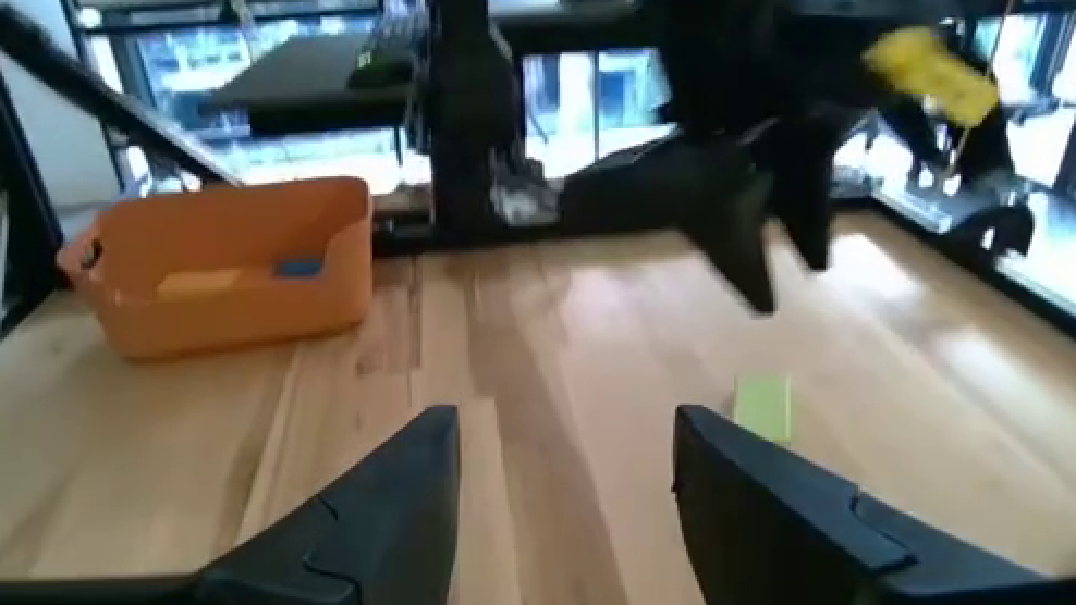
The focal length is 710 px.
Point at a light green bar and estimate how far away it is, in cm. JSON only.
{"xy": [763, 390], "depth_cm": 40.2}
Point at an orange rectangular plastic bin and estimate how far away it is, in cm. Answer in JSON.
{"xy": [221, 268], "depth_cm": 57.1}
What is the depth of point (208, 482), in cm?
37.2
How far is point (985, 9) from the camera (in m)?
2.02
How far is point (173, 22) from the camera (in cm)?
286.8
